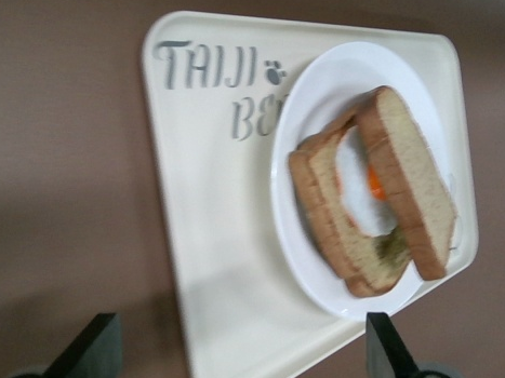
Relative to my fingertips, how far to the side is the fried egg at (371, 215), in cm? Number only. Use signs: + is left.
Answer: -9.0
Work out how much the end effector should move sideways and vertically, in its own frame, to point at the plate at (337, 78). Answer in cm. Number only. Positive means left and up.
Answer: (-6.6, 11.7)
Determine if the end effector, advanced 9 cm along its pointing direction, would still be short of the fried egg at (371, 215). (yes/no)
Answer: Yes
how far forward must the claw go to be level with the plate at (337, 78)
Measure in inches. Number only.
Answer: 7.7
